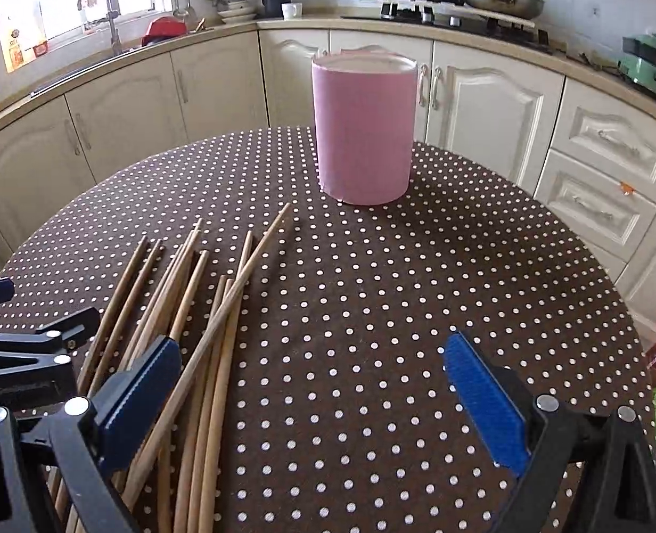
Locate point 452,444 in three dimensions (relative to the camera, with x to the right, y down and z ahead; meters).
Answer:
(0.058, 0.084, 0.129)

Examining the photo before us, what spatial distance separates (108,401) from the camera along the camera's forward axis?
6.7cm

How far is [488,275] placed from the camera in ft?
0.656

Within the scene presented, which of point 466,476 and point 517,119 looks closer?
point 466,476

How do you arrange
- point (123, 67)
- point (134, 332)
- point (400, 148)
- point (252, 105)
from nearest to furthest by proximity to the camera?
1. point (134, 332)
2. point (400, 148)
3. point (123, 67)
4. point (252, 105)

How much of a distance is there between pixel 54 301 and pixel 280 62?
1.339 metres

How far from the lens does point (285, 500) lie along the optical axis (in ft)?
0.376

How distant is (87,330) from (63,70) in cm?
165.9

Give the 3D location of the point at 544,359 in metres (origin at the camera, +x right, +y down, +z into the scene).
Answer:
(0.125, 0.055, 0.154)

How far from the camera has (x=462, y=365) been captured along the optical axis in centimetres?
10.0

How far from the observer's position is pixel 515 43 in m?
0.641

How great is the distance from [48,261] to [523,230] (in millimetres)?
413

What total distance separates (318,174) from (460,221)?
0.133 metres

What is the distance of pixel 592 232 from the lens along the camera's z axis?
76.0cm

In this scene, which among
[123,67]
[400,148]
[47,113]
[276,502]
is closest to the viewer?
[276,502]

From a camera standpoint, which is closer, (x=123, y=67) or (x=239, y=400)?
(x=239, y=400)

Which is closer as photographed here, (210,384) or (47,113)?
(210,384)

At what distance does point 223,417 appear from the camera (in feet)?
0.466

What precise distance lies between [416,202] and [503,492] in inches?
8.53

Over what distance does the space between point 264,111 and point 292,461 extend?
1561mm

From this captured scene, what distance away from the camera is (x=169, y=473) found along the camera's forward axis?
0.120m

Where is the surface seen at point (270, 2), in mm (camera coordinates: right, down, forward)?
(-285, -1369, 1286)

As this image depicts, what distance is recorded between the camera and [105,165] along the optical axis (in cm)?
95.8
